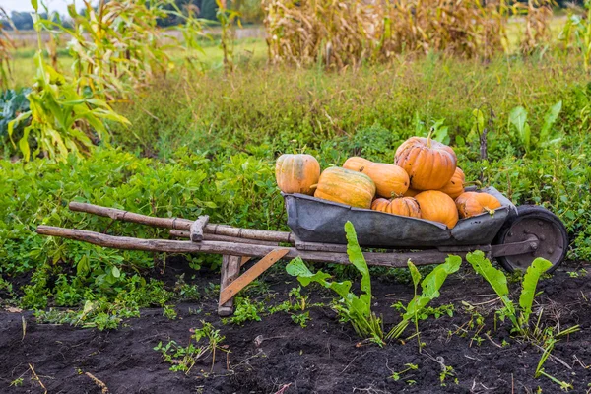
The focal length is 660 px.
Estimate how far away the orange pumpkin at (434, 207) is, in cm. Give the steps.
Opposite edges: (414, 197), (458, 214)
Actual size ≈ 23.0 cm
Apparent size = √((458 - 414)² + (214 - 197)²) = 47 px
Depth = focal length × actual size / apparent size = 660 × 23.0 / 47 = 323.0 cm
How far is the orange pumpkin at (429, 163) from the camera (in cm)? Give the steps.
Opposite edges: (393, 162), (456, 162)
Actual size ≈ 31.4 cm
Apparent size = 456 - 393 = 63 px
Depth = focal length × actual size / apparent size = 660 × 31.4 / 63 = 329.0 cm
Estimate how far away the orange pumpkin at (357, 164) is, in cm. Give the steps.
Opposite edges: (342, 166), (373, 162)
Actual size ≈ 16.0 cm
Apparent size = √((373 - 342)² + (166 - 162)²) = 31 px
Depth = focal length × actual size / apparent size = 660 × 16.0 / 31 = 340.6 cm
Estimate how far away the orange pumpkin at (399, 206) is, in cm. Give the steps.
Opposite edges: (372, 202), (419, 208)
Actual size ≈ 23.2 cm
Apparent size = √((419 - 372)² + (208 - 202)²) = 47 px
Depth = focal length × actual size / apparent size = 660 × 23.2 / 47 = 325.8 cm
